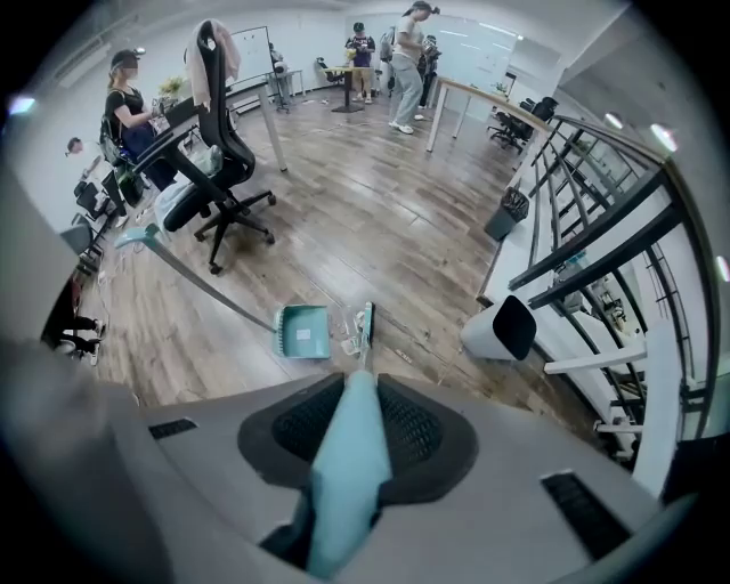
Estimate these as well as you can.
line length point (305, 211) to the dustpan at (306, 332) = 31.5 inches
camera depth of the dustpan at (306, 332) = 30.5 inches
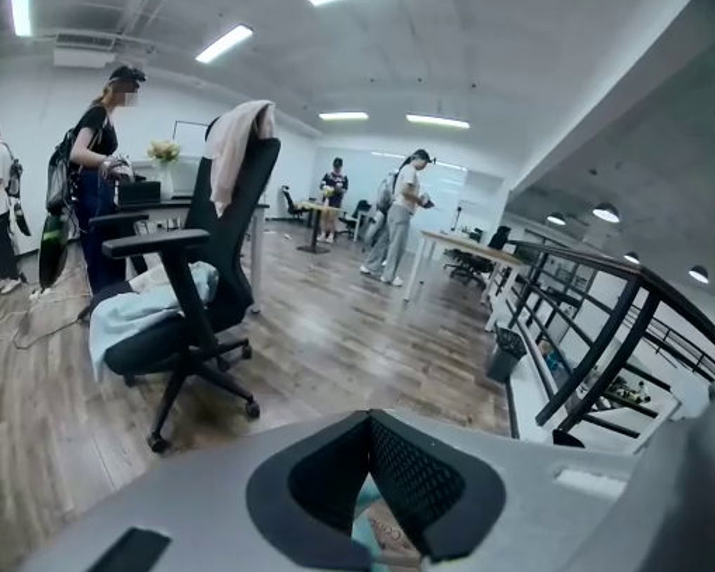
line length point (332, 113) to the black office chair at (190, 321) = 228.1 inches
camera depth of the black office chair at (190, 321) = 19.3 inches
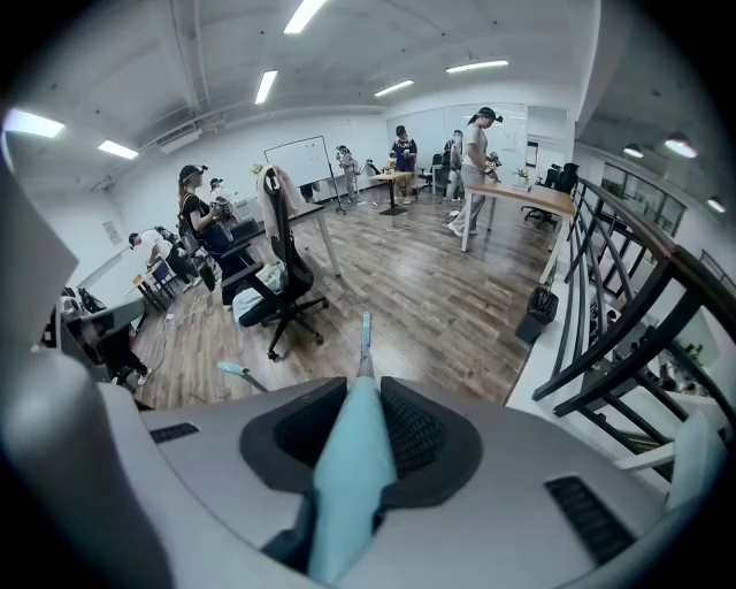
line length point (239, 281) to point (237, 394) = 36.2 inches
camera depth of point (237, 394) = 40.3 inches
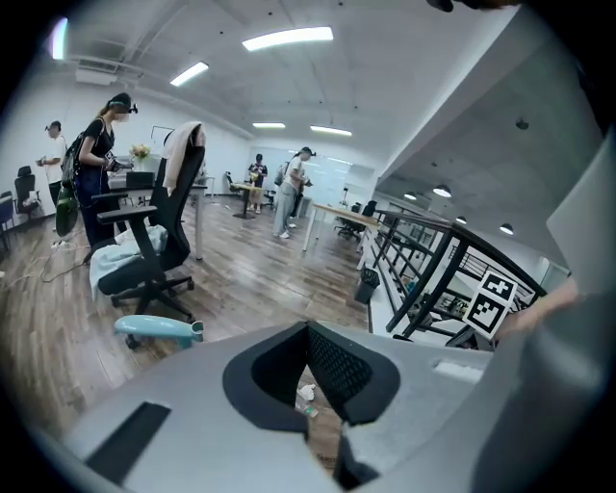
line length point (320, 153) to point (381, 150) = 81.9 inches
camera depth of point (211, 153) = 164.6 inches
